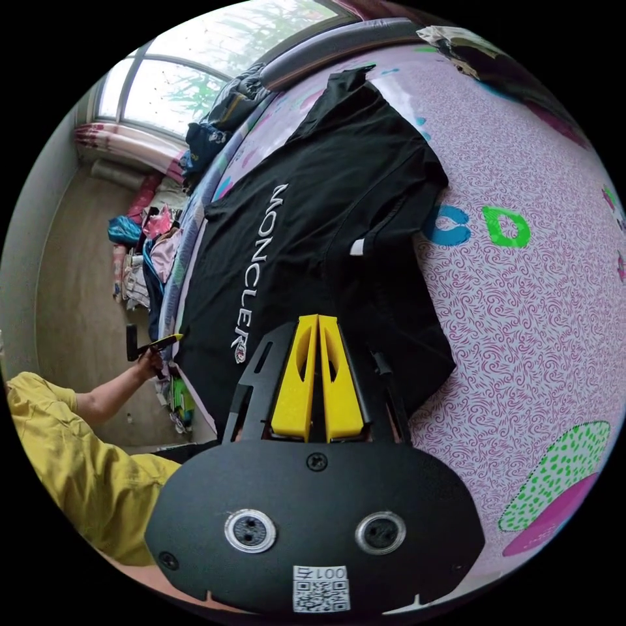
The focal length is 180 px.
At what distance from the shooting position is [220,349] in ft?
0.982

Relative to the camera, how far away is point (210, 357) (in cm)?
32.2

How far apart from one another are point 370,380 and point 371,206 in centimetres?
15.5

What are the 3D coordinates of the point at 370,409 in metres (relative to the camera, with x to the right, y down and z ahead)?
(0.021, 0.034, 0.064)

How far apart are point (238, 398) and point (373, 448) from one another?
0.055 metres

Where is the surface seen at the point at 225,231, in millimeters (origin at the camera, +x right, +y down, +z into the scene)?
(-222, -218, 388)

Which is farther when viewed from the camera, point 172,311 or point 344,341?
point 172,311

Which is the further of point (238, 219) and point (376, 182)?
point (238, 219)

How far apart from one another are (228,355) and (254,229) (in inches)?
8.68

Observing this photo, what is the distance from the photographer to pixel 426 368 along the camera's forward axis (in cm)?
11.4

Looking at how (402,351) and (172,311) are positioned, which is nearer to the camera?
(402,351)

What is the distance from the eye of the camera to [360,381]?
75mm

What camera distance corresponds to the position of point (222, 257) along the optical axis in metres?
0.361

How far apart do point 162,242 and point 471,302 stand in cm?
122.9

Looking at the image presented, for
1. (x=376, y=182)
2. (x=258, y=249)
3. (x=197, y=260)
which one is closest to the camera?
(x=376, y=182)

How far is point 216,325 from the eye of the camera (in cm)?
32.2

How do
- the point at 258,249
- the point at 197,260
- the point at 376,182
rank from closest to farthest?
1. the point at 376,182
2. the point at 258,249
3. the point at 197,260

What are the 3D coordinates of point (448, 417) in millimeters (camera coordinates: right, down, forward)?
(98, 70, 102)

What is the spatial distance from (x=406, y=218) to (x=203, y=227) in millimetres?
784

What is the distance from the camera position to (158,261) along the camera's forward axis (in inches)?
28.99

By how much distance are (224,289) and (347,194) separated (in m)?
0.268

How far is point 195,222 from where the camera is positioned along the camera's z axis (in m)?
0.615

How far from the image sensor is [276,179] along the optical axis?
0.280 metres
